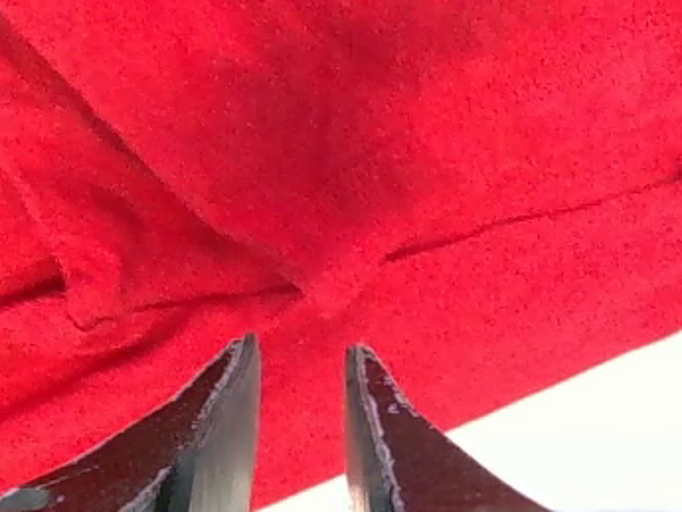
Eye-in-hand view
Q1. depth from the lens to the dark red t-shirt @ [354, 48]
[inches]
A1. Roughly 6.8 in from the viewpoint.

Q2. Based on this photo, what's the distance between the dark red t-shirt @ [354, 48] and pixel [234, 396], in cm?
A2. ~8.5 cm

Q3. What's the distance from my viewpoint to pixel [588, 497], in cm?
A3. I'd say 30.0 cm.

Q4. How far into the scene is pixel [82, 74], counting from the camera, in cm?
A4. It's roughly 15.3 cm from the lens.

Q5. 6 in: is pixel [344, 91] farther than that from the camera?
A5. Yes

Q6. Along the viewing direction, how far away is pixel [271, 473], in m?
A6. Looks like 0.225 m.

